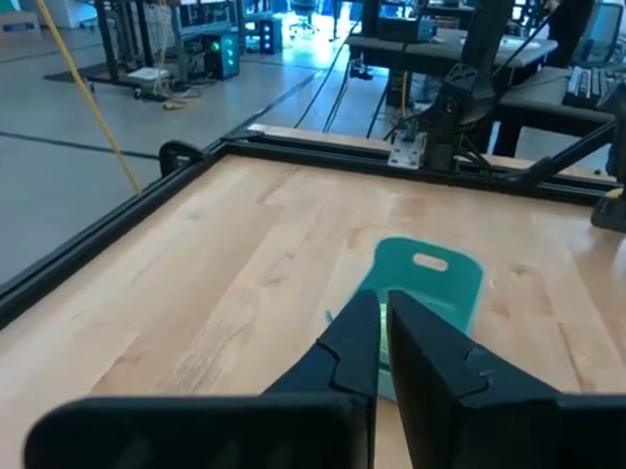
[request] How much distance separates the camera from the point at 518,213, in cm? A rough figure will do. Spell it out.
[reply] Fifty-nine centimetres.
[request] From the camera, how far is the point at 103,196, in cm? A rough figure will do. Spell it out.
[reply] Two hundred thirty-six centimetres.
[request] What's the range from the camera to the point at 131,81, in cm? A rough figure will do. Spell it out.
[reply] Four hundred eleven centimetres.
[request] In the actual world, the point at 131,81 is how far from the point at 518,213, in cm? A rough figure will do. Spell it out.
[reply] Four hundred twenty-eight centimetres.
[request] how far away is the point at 30,244 from the camera in this shot
In cm, please. A rough figure will do. Spell it out.
[reply] One hundred ninety-five centimetres.
[request] distance from camera to the point at 622,352, in cm? A rough figure will do. Spell it out.
[reply] Thirty-six centimetres.
